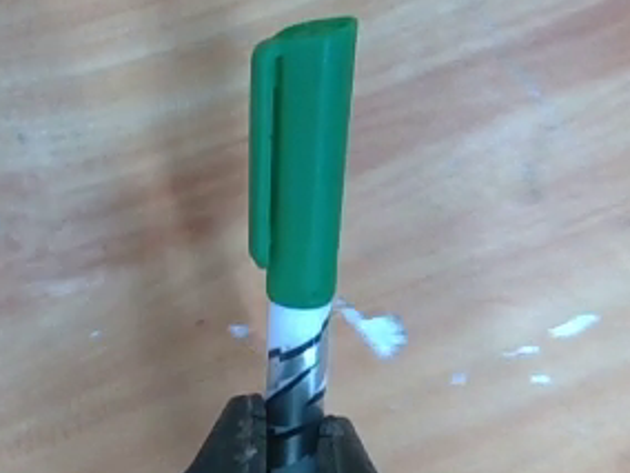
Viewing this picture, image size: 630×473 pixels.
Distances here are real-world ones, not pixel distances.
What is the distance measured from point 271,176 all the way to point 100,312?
62 mm

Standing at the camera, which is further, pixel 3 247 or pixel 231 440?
pixel 3 247

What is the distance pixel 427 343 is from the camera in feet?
0.590

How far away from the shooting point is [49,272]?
6.54 inches

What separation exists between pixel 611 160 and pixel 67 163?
10.6 centimetres

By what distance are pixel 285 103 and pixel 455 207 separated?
0.214ft

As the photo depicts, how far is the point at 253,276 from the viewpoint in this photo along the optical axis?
172 mm

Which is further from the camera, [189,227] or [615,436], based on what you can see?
[615,436]

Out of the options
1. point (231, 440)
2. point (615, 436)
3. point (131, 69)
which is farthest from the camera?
point (615, 436)

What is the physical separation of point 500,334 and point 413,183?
3.8cm

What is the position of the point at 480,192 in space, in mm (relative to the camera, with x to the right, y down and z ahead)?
(33, -9, 174)

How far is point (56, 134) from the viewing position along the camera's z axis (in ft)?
0.527

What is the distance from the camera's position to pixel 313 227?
126mm

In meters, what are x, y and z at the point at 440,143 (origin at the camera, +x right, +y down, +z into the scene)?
(0.024, -0.018, 0.171)

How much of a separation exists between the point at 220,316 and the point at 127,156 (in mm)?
36

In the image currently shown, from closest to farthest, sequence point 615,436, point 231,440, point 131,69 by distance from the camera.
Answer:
point 231,440
point 131,69
point 615,436

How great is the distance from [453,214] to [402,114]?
22 millimetres

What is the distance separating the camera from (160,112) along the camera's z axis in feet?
0.533

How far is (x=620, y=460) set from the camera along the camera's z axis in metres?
0.192

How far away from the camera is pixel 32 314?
16.7 centimetres

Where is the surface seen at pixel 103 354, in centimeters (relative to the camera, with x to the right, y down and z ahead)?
(-4.2, 2.4, 17.1)

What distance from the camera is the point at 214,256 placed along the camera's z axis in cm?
17.0

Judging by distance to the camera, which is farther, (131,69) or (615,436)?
(615,436)
